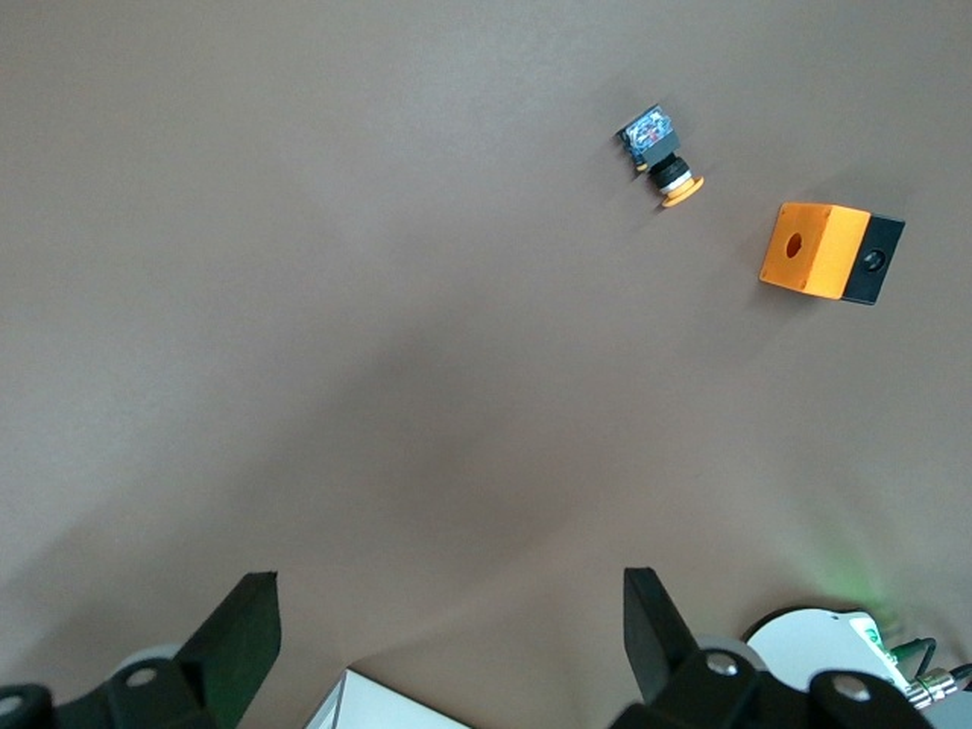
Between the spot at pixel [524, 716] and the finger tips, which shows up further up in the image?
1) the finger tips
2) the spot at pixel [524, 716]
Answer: 1) the finger tips
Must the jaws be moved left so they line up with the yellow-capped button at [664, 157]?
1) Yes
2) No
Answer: 2) No
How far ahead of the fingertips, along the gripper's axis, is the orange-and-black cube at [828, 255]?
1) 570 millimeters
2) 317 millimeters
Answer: 2) 317 millimeters
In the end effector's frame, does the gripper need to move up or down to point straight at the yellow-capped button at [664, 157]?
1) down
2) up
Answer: 2) up
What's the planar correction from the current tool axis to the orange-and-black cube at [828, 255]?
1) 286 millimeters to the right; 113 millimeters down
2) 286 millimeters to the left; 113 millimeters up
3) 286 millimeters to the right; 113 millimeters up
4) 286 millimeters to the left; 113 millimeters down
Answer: 3) 286 millimeters to the right; 113 millimeters up
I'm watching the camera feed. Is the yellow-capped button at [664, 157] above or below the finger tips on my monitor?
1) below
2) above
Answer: 2) above
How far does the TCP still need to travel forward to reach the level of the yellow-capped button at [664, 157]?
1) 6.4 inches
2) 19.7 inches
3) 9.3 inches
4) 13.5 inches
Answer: 4) 13.5 inches
